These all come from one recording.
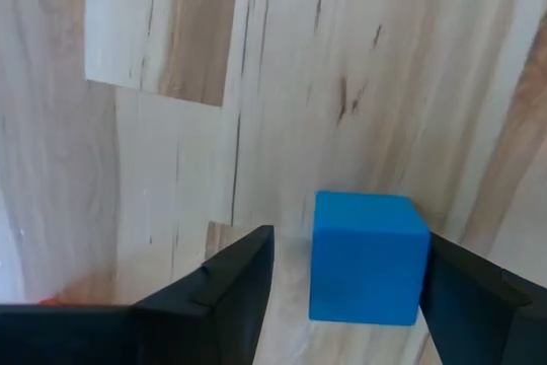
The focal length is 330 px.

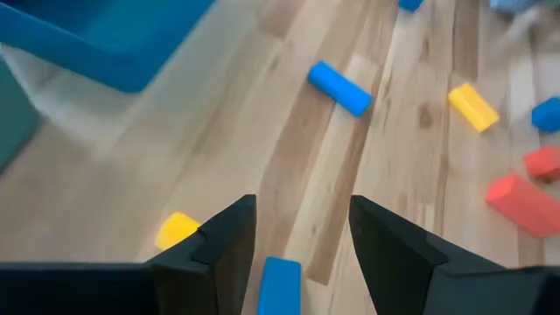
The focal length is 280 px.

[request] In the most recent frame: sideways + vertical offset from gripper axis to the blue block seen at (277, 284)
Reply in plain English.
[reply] In the wrist camera view, aligning the jaws with the blue block seen at (277, 284) takes a move of 0.5 inches to the left and 4.3 inches down.
